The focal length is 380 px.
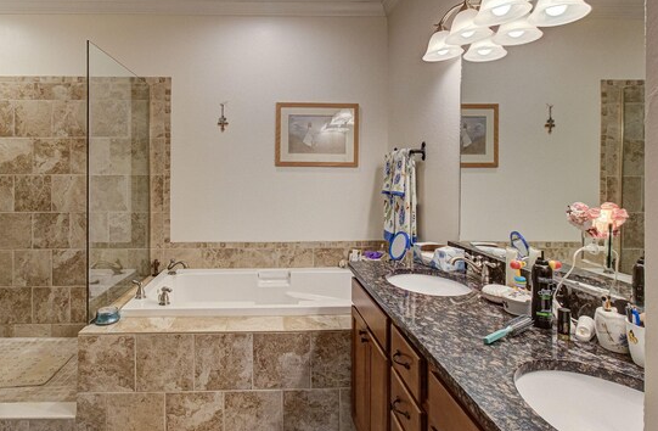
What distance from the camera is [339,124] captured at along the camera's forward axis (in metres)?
3.09

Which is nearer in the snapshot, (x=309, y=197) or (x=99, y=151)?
(x=99, y=151)

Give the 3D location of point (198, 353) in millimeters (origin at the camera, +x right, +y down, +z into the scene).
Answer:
(-674, 713, 1911)

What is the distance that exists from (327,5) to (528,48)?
1.98 metres

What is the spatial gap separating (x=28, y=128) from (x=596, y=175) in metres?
3.58

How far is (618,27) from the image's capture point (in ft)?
3.69

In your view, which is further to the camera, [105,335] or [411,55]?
[411,55]

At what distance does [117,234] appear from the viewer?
2.42m

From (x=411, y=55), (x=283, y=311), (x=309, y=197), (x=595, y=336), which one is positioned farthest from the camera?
(x=309, y=197)

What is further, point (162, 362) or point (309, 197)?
point (309, 197)

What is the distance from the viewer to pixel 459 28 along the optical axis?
171 centimetres

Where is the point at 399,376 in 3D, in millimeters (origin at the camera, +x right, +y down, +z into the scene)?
(222, 513, 1206)

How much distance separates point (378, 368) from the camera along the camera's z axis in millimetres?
1439

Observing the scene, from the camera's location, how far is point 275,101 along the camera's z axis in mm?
3039

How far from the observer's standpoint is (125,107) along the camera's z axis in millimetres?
2575

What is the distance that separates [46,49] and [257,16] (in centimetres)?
165

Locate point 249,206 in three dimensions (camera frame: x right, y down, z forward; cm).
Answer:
(-65, -7, 304)

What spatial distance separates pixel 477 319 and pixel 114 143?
2.35 metres

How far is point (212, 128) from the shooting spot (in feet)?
9.82

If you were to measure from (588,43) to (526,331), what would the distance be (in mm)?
896

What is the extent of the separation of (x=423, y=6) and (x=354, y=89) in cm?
85

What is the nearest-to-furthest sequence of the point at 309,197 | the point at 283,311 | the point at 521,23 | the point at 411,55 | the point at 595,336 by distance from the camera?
the point at 595,336
the point at 521,23
the point at 283,311
the point at 411,55
the point at 309,197

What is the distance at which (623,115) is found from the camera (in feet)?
3.57
